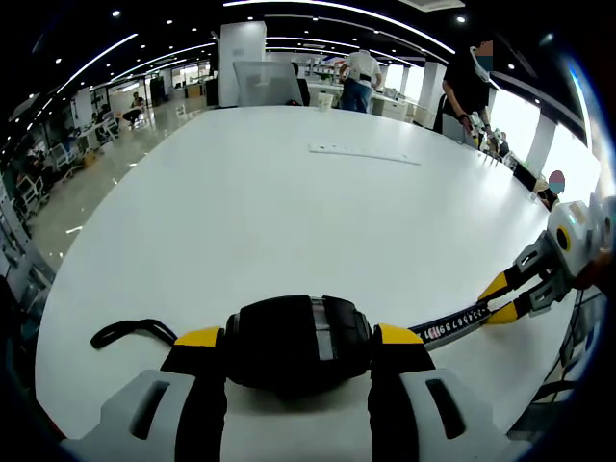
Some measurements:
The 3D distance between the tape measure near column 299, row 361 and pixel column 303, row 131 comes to 58 centimeters.
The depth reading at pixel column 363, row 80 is 215 centimeters.
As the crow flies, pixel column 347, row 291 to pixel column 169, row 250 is 21 centimeters.
